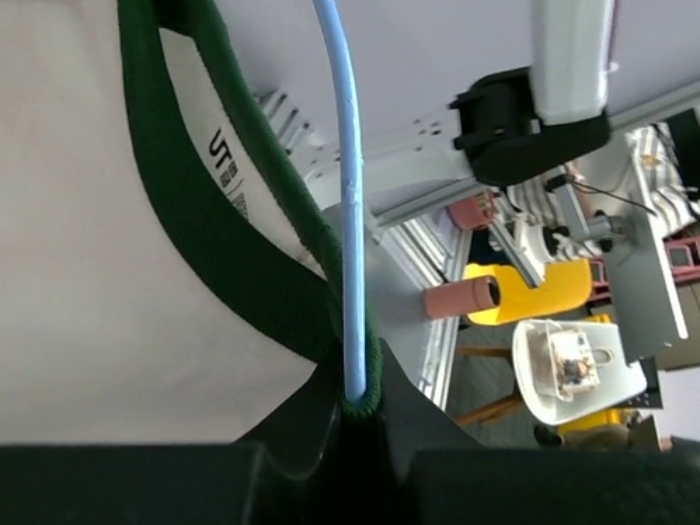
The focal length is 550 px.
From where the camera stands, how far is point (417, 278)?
1.073m

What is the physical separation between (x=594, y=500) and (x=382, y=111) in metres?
0.888

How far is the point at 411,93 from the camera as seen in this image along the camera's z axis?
0.846 m

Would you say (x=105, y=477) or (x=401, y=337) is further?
(x=401, y=337)

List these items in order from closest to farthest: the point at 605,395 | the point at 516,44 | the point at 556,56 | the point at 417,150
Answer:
the point at 556,56
the point at 417,150
the point at 516,44
the point at 605,395

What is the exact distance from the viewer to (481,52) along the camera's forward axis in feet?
2.526

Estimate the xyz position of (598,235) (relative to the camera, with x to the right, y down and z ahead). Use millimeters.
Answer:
(437, -48, 946)

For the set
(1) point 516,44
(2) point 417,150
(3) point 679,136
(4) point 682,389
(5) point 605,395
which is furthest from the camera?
(4) point 682,389

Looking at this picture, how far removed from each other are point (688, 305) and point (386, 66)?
4166mm

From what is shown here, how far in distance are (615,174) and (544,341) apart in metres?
1.535

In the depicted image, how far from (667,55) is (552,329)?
1.851 meters

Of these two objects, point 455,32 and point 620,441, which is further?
point 620,441

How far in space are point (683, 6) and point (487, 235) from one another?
0.952 m

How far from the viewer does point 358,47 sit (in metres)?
0.812

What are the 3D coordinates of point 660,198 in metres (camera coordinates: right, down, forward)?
(0.524, -0.108, 0.903)

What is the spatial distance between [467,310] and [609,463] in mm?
1002

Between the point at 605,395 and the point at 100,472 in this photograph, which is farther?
the point at 605,395

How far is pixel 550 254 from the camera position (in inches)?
58.65

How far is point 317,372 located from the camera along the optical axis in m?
0.109

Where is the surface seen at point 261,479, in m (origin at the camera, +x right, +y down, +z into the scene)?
(-0.006, 0.014, 0.034)

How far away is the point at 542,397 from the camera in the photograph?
229.9cm

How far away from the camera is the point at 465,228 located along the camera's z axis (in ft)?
4.265

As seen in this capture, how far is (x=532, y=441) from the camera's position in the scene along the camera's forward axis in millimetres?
3089
